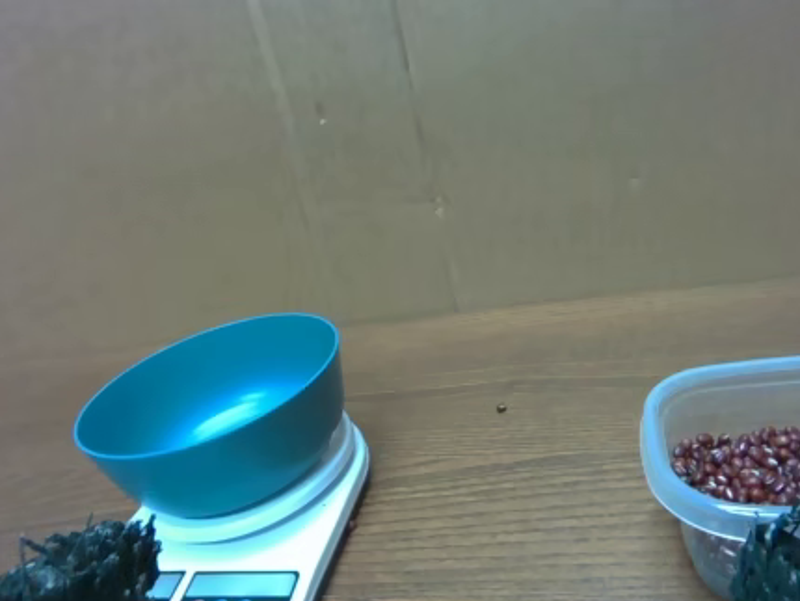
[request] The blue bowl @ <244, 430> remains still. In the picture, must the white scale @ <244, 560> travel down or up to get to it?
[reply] up
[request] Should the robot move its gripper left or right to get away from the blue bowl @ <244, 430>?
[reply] right
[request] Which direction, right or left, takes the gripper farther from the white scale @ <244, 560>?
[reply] right
